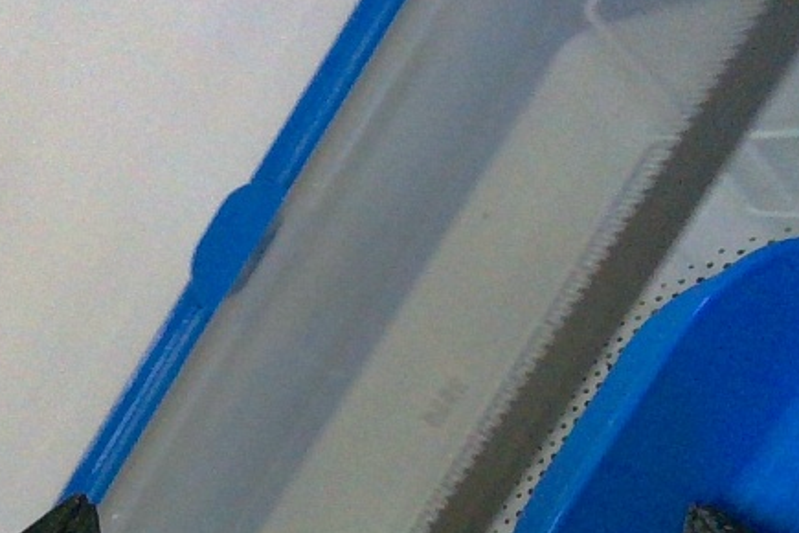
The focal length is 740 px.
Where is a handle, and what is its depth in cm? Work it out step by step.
Location: (322, 94)
Endpoints: (230, 195), (273, 220)
Apparent size = √((273 - 230)² + (220 - 195)²) = 50 px
True size ≈ 2.7 cm
Depth = focal length · true size / apparent size = 740 · 2.7 / 50 = 40.0 cm
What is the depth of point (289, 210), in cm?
43.8
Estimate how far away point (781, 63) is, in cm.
14.6
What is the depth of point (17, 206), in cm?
41.8
